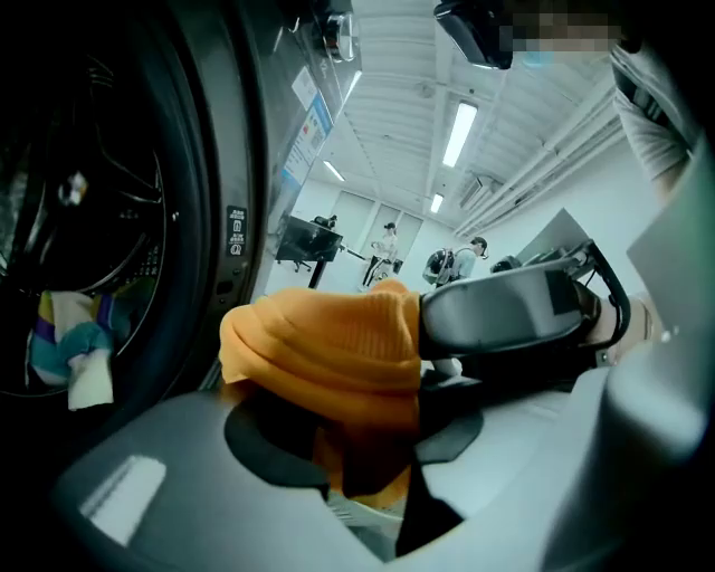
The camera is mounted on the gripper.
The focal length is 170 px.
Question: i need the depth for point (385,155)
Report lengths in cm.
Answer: 311.4cm.

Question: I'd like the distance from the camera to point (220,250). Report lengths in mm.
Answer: 143mm.

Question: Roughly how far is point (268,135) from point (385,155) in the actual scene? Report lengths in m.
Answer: 4.083m.

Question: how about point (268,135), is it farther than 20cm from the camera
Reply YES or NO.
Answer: NO.

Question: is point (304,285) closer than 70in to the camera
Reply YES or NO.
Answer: NO.

